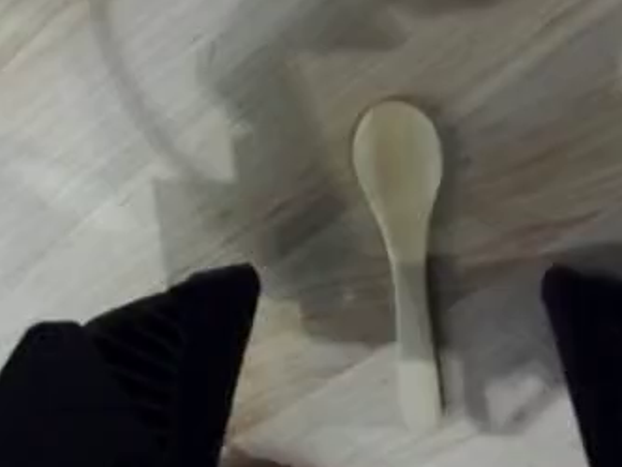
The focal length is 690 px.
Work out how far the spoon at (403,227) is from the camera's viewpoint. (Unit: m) 0.20 m
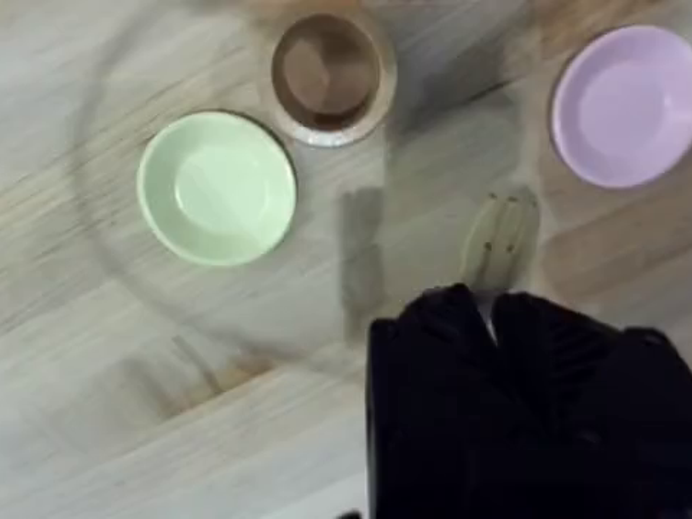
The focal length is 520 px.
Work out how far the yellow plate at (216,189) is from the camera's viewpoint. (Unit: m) 0.28 m
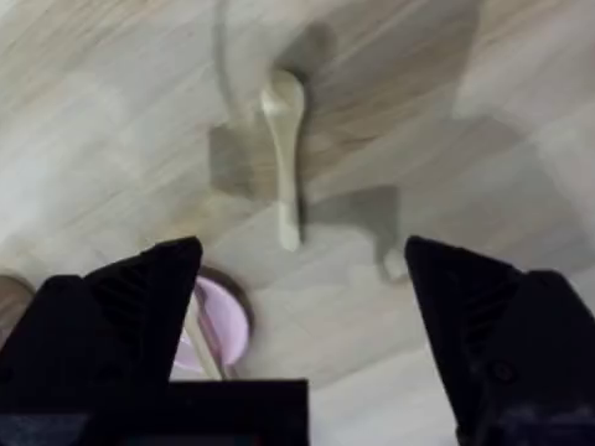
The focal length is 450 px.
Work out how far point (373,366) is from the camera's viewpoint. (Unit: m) 0.32 m
